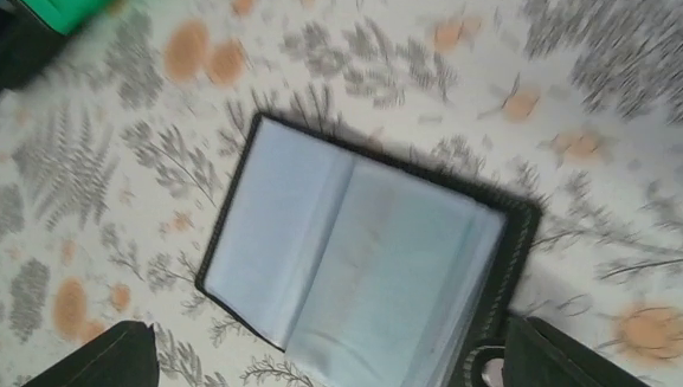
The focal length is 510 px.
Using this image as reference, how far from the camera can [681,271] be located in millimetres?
169

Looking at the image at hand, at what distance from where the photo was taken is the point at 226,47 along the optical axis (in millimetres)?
301

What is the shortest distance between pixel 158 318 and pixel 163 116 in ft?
0.415

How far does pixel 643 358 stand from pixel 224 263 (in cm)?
18.7

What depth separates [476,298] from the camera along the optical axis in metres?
0.196

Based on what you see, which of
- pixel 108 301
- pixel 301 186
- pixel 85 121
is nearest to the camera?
pixel 301 186

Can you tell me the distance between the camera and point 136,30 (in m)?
0.355

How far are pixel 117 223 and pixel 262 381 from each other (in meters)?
0.154

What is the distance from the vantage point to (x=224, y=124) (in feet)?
0.959

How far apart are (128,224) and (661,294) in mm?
290

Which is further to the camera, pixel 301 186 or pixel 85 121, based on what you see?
pixel 85 121

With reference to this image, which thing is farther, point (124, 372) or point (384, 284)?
point (384, 284)

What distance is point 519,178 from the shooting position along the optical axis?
0.200m

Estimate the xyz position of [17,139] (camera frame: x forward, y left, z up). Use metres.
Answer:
(0.430, 0.284, 0.047)

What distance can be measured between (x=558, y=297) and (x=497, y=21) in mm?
113

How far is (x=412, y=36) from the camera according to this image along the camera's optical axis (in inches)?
9.18

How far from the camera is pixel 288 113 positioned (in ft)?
0.878

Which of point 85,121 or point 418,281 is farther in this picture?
point 85,121

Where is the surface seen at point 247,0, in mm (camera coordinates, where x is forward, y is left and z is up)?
(296, 56, 115)

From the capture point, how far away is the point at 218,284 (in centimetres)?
26.6

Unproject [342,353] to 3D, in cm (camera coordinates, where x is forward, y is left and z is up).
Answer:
(21.6, 0.0, -6.7)

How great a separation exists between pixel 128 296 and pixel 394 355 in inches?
7.51

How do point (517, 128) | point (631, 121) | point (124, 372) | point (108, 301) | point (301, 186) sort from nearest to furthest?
1. point (124, 372)
2. point (631, 121)
3. point (517, 128)
4. point (301, 186)
5. point (108, 301)
